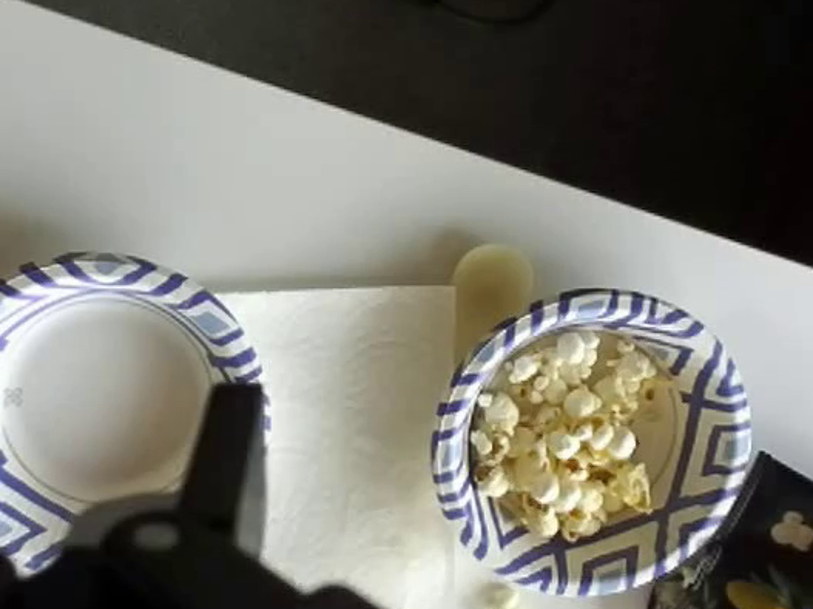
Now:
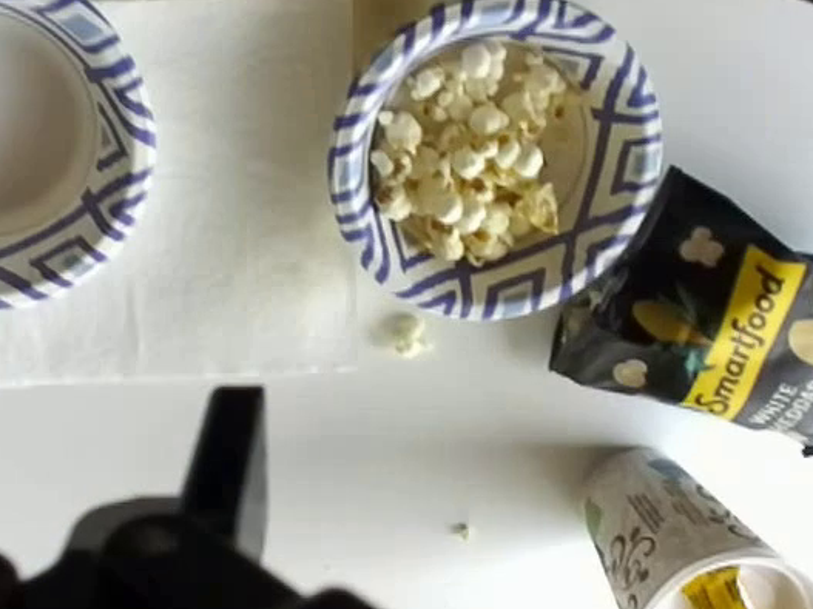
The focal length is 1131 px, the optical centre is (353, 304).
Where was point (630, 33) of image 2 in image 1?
[717, 327]
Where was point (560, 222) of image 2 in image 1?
[652, 501]
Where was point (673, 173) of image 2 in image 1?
[763, 459]
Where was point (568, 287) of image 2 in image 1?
[662, 566]
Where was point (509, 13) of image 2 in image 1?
[604, 309]
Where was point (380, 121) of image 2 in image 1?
[479, 403]
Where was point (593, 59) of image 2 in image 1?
[682, 350]
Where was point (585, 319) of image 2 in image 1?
[678, 596]
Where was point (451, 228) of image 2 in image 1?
[547, 507]
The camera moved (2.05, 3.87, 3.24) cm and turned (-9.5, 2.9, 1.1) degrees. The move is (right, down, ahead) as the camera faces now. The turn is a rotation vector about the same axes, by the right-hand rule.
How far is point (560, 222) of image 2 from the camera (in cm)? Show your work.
Same point in image 1: (652, 501)
Lens distortion: small
With the camera's turn undone = (652, 501) rotated by (9.5, -2.9, -1.1) degrees = (589, 305)
Disparity in y = 305 - 222 = 83 px
Pixels from centre = 305 - 304 = 1 px
Depth = (focal length · move down - pixels from centre · move ahead) / disparity = (1131 · 3.87 - 1 · 3.24) / 83 = (4376.97 - 3.24) / 83 = 4373.73 / 83 = 52.7 cm
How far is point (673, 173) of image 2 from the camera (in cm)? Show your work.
Same point in image 1: (763, 459)
Lens distortion: small
With the camera's turn undone = (763, 459) rotated by (9.5, -2.9, -1.1) degrees = (697, 262)
Disparity in y = 262 - 173 = 89 px
Pixels from centre = 262 - 304 = -42 px
Depth = (focal length · move down - pixels from centre · move ahead) / disparity = (1131 · 3.87 - (-42) · 3.24) / 89 = (4376.97 - (-136.08)) / 89 = 4513.05 / 89 = 50.7 cm
